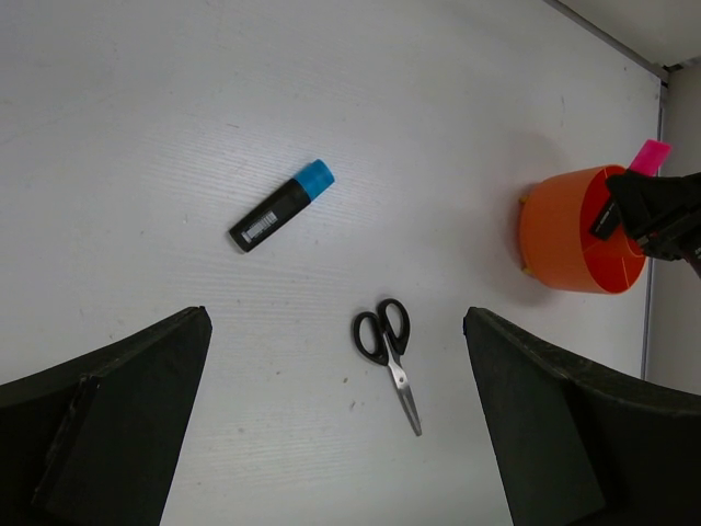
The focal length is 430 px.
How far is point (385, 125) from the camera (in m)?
0.435
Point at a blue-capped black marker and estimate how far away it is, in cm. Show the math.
Pixel: (305, 186)
Opposite edges: (236, 243), (328, 168)
Apparent span = sqrt((328 - 236)^2 + (243 - 168)^2) = 119 px
True span ≈ 10.6 cm
Depth = focal length * true span / apparent span = 430 * 10.6 / 119 = 38.3 cm
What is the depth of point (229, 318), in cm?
35.9
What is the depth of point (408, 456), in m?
0.458
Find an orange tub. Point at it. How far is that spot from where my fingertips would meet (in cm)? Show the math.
Where the fingertips would meet: at (336, 316), depth ≈ 14.9 cm
Orange tub: at (561, 252), depth ≈ 47.2 cm
Forward = object depth - fingertip depth = 47.2 - 14.9 = 32.3 cm
Right of the fingertips ≈ 23.6 cm
Down from the fingertips ≈ -3.5 cm
Straight-line distance = sqrt(forward^2 + right^2 + down^2) = sqrt(32.3^2 + 23.6^2 + (-3.5)^2) = 40.2 cm
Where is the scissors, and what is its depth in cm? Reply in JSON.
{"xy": [390, 342], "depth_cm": 43.7}
